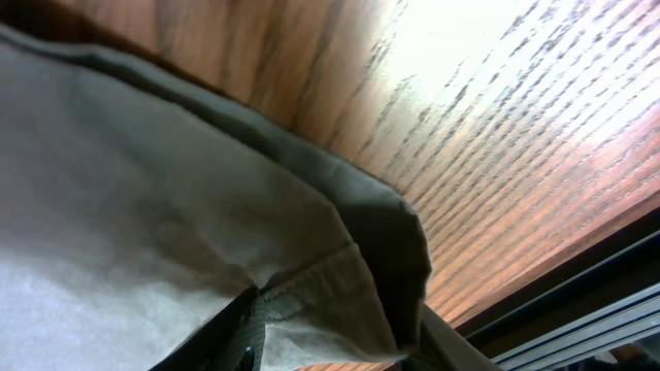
lateral correction for the grey cloth at pixel [175, 205]	left
Fingers up or down in cam image for the grey cloth at pixel [175, 205]	up
